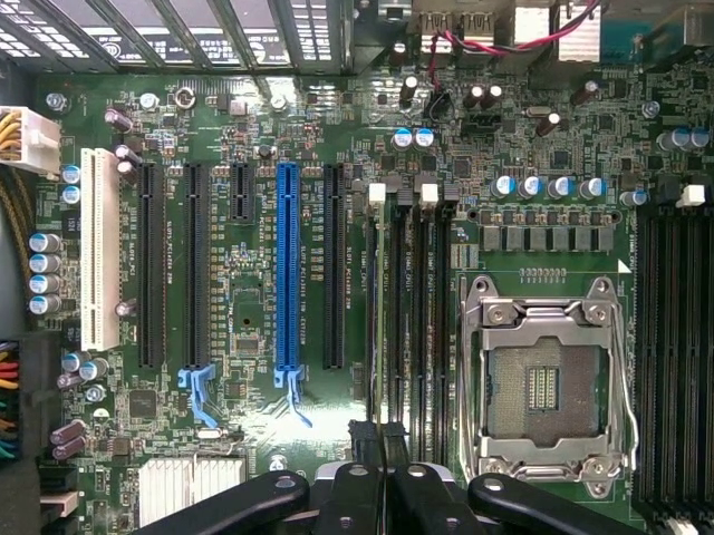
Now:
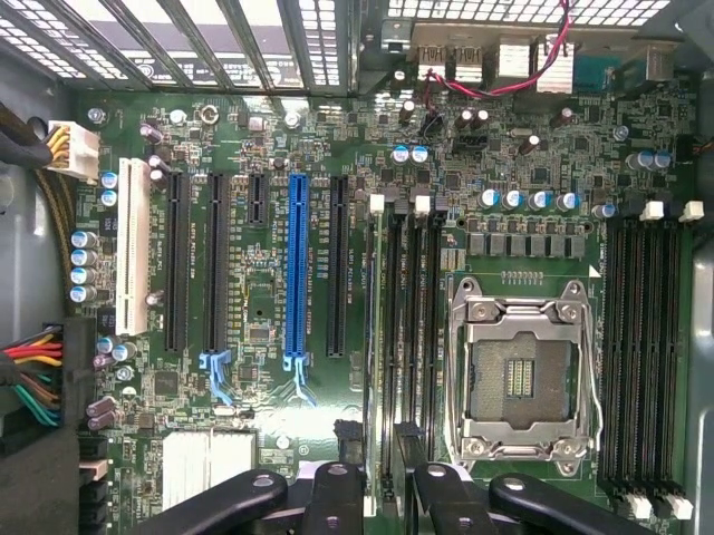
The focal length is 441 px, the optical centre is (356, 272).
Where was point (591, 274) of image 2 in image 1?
[621, 270]
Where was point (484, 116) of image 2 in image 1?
[497, 92]
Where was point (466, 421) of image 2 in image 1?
[484, 439]
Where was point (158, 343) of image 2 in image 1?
[132, 359]
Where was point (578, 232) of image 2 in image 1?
[604, 222]
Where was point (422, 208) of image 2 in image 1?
[429, 199]
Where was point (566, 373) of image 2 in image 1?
[594, 382]
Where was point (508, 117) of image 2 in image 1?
[523, 94]
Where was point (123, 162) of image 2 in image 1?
[85, 152]
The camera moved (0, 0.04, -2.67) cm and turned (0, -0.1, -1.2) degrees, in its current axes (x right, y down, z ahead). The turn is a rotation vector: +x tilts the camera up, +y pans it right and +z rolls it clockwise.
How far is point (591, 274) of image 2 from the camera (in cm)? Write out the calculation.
Match in image 1: (621, 270)
Lens distortion: small
Without the rotation = (621, 270) rotated by (0, 0.1, 1.2) degrees = (622, 276)
Shift in x = 622 - 591 = 31 px
Pixels from centre = 622 - 356 = 266 px
Depth = (focal length × move right - pixels from centre × move ahead) / shift = (441 × 0 - 266 × (-2.67)) / 31 = (0 - (-710.22)) / 31 = 710.22 / 31 = 22.9 cm
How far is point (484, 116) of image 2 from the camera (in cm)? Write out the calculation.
Match in image 1: (497, 92)
Lens distortion: small
Without the rotation = (497, 92) rotated by (0, 0.1, 1.2) degrees = (502, 95)
Shift in y = 95 - 116 = -21 px
Pixels from centre = 95 - 272 = -177 px
Depth = (focal length × move down - pixels from centre × move ahead) / shift = (441 × 0.04 - (-177) × (-2.67)) / (-21) = (17.64 - 472.59) / (-21) = -454.95 / (-21) = 21.7 cm
